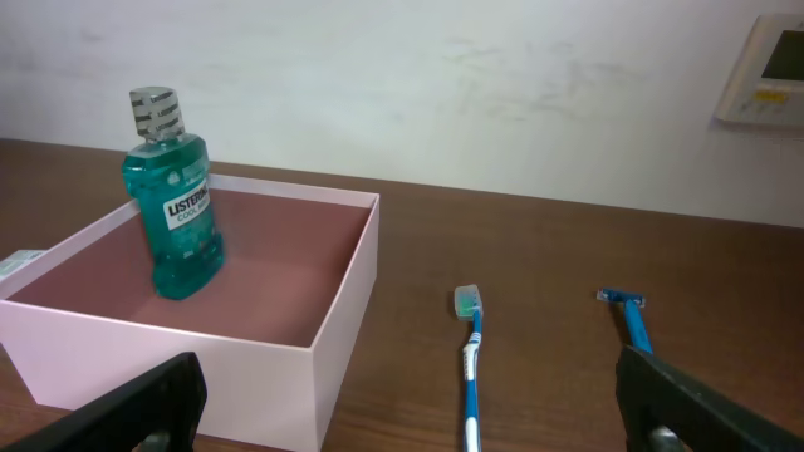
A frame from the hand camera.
(1) Find the left/right offset of the teal mouthwash bottle at pixel (166, 165) relative to the tips of the gripper.
Options: left: 7.0 inches | right: 7.0 inches
Solution: left: 7.0 inches
(2) Determine the axial distance between the fingertips and the teal mouthwash bottle at pixel (166, 165).
Options: 4.4 inches | 8.8 inches
Solution: 8.8 inches
(3) Should the hand be moved left or right to match up with the toothbrush at pixel (467, 295)?
Options: right | left
Solution: right
(4) how far in front of the tool tip is the toothbrush at pixel (467, 295), along the approach
Options: 9.5 inches | 56.6 inches | 31.2 inches | 17.2 inches
Solution: 9.5 inches
